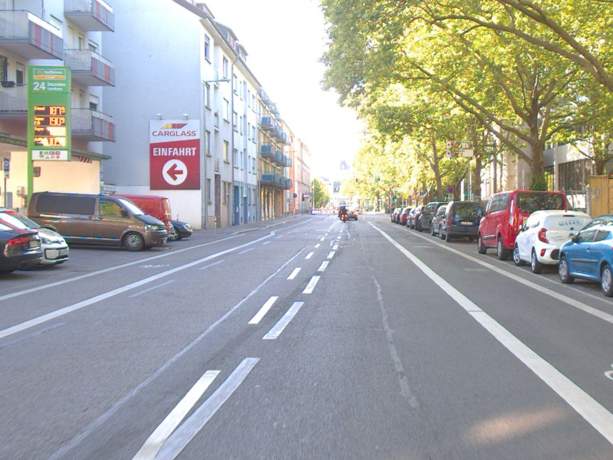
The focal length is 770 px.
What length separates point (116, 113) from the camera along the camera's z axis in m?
47.0

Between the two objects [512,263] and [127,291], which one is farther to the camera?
[512,263]

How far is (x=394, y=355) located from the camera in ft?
25.3

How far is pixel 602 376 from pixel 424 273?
9340 millimetres

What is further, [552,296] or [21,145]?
[21,145]

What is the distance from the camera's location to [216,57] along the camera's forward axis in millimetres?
53317

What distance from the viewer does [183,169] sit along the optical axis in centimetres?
4677

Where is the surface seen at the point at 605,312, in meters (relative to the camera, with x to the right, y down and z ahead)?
(4.28, 1.13, 10.73)

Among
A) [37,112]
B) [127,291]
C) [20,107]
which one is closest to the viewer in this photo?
[127,291]

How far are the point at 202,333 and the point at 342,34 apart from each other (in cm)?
1908

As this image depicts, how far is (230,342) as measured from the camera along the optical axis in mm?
8497

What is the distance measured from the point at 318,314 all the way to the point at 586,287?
5982mm

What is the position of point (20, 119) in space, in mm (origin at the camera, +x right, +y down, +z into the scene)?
(-12126, -4501, 33574)

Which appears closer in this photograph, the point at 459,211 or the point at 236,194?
the point at 459,211

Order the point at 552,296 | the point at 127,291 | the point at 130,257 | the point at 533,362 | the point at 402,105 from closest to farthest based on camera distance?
the point at 533,362 < the point at 552,296 < the point at 127,291 < the point at 130,257 < the point at 402,105

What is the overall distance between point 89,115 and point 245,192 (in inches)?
1155

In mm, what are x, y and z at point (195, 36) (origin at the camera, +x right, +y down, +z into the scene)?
(-6642, -11125, 46572)

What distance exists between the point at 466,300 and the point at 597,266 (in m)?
3.93

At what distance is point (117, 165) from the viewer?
47.1 metres

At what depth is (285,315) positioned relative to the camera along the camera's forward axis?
10.4 meters

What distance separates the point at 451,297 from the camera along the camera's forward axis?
12225mm

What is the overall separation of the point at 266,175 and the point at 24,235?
5704 centimetres

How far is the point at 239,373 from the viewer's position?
6.89 metres
